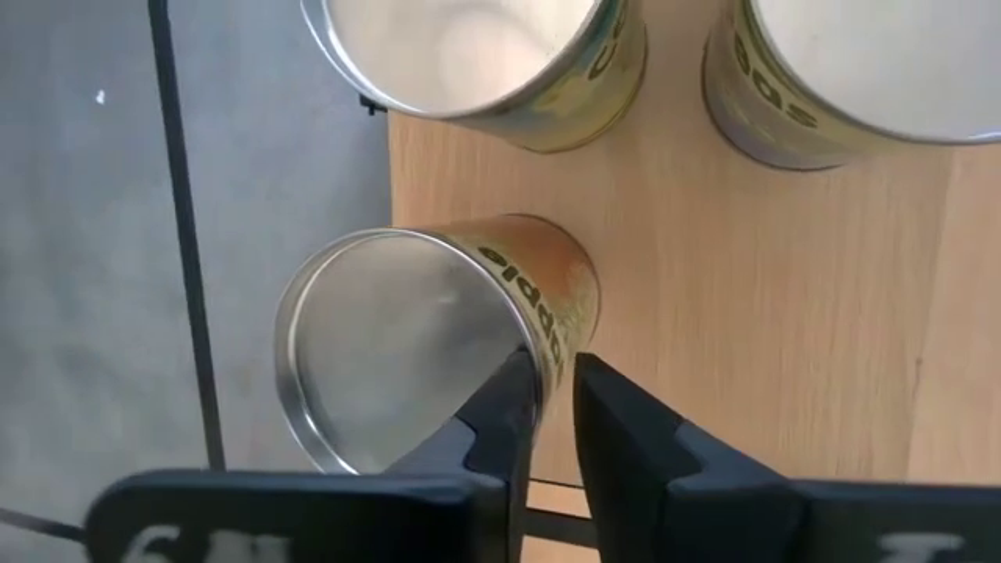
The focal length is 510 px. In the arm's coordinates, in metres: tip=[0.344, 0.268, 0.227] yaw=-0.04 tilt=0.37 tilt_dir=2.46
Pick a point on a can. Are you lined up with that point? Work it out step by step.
Can: pixel (412, 305)
Where the gripper would land: (591, 322)
Error right in the picture ≈ -0.030 m
Error up in the picture ≈ 0.015 m
Picture right, in the arm's axes = (cos(yaw), sin(yaw)) = (cos(-0.04), sin(-0.04)) = (0.999, -0.040)
Picture up, in the arm's axes = (-sin(yaw), cos(yaw)) = (0.040, 0.999)
Move = error right × picture right + error up × picture up = -0.030 × (0.999, -0.040) + 0.015 × (0.040, 0.999) = (-0.029, 0.016) m
New position = tip + move = (0.344, 0.268) + (-0.029, 0.016) = (0.315, 0.284) m
Distance to move = √((-0.029)² + 0.016²) = 0.033 m
Lined up (within 0.02 m)? 0.033 ≥ 0.02, so no
